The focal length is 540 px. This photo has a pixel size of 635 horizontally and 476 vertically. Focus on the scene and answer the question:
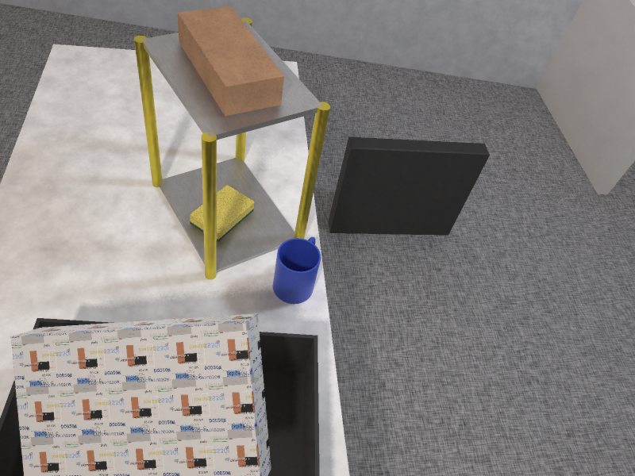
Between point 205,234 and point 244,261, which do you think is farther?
point 244,261

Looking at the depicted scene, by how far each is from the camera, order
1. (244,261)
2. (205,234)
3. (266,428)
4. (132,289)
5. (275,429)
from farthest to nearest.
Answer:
(244,261) → (132,289) → (205,234) → (275,429) → (266,428)

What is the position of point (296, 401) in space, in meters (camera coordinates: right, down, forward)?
(-0.034, 0.260, 0.861)

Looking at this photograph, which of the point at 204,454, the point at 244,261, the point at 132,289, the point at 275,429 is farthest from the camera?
the point at 244,261

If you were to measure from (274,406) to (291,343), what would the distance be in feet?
0.381

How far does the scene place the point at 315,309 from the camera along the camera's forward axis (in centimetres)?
97.8

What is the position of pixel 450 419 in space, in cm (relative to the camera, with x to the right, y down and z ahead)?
(42.0, 57.3, 170.5)

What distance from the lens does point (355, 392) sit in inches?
67.59

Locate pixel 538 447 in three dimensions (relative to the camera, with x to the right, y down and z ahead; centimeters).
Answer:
(69.2, 65.4, 168.9)

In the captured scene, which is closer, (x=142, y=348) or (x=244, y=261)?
(x=142, y=348)

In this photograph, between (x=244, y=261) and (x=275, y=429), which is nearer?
(x=275, y=429)

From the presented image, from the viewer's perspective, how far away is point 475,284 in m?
2.067

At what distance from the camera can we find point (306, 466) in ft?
2.513

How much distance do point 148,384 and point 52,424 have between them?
0.126m

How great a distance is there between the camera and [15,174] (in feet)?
3.539

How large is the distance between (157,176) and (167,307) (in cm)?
29.4

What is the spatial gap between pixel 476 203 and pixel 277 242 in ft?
5.001

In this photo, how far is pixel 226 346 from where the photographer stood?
1.935 feet

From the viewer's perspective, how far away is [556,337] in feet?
6.444

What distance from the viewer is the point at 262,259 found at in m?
1.032

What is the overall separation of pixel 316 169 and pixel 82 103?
66.0 cm

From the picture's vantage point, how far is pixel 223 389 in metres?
0.592

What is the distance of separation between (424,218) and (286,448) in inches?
56.33
